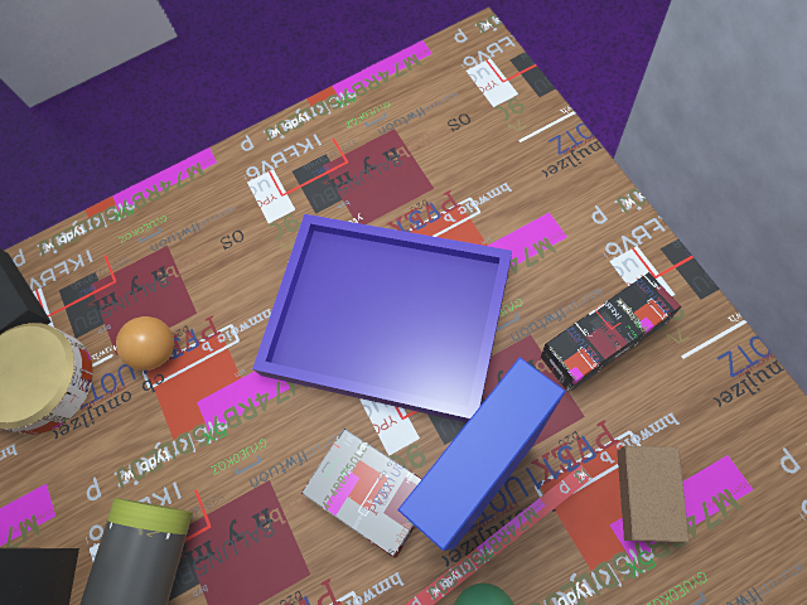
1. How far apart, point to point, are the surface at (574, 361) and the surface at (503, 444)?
18 cm.
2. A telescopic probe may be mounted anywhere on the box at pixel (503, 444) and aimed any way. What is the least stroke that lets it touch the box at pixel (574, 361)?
5 cm.
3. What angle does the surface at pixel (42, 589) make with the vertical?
0°.
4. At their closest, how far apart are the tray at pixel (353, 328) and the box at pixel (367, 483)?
3 cm.
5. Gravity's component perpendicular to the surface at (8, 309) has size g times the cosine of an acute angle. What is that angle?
0°.
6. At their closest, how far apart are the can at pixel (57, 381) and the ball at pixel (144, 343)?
3 cm.
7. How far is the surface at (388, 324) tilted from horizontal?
0°.
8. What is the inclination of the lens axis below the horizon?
68°.
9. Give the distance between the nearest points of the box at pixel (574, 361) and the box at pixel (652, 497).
5 cm.
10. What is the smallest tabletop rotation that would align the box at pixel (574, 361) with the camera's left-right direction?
34°.
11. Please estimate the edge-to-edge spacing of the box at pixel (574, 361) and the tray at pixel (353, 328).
4 cm.
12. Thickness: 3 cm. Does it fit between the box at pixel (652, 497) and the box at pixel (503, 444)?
Yes.
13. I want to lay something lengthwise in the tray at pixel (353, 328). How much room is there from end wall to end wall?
16 cm.
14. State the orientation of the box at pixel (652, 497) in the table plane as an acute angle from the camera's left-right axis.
88°.
